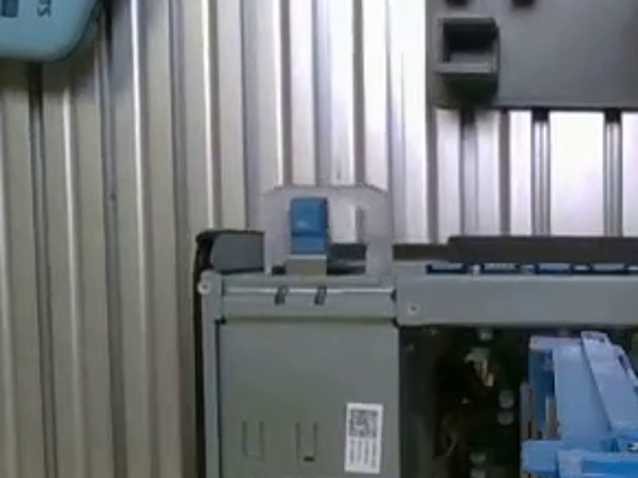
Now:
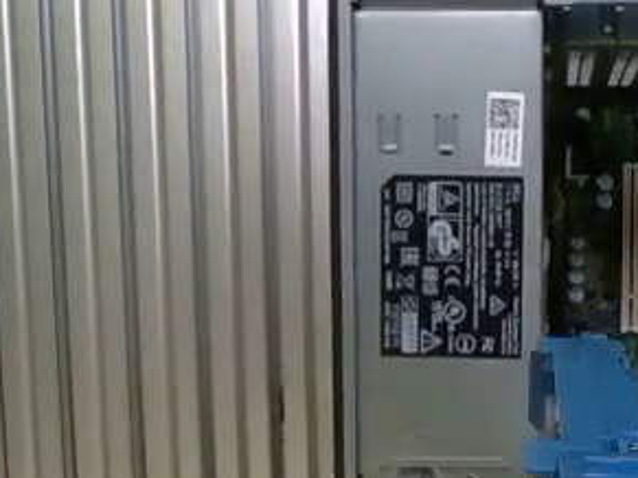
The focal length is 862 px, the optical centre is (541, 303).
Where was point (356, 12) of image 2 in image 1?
[220, 328]
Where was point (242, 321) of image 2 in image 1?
out of view
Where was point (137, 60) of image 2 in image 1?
[57, 266]
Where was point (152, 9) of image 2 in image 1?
[72, 217]
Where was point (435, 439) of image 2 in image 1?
out of view
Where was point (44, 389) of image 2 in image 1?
out of view
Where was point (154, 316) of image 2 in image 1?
out of view
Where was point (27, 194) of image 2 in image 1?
out of view
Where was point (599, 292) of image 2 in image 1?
out of view
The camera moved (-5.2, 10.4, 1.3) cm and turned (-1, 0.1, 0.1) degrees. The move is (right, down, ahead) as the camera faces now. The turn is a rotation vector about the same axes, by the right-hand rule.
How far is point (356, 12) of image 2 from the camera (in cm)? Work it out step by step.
Same point in image 1: (220, 328)
Lens distortion: small
Corrected for the turn = (220, 328) rotated by (1, -0.1, -0.1) degrees = (218, 314)
Disparity in y = 314 − 12 = 302 px
Pixels from centre = 314 − 303 = 11 px
Depth = (focal length × move down − pixels from centre × move ahead) / disparity = (862 × 10.4 − 11 × 1.3) / 302 = (8964.8 − 14.3) / 302 = 8950.5 / 302 = 29.6 cm
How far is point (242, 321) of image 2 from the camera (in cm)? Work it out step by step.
Same point in image 1: out of view, so can't triangulate
Depth by eye ≈ 47.8 cm
